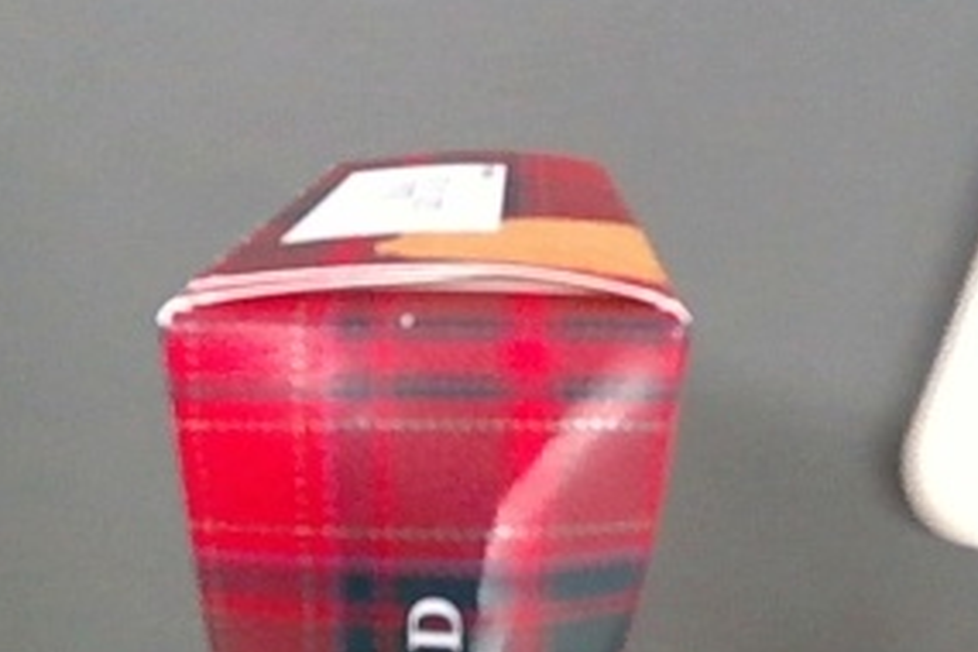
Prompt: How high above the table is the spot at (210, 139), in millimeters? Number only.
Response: 0

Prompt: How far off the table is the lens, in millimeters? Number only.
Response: 473

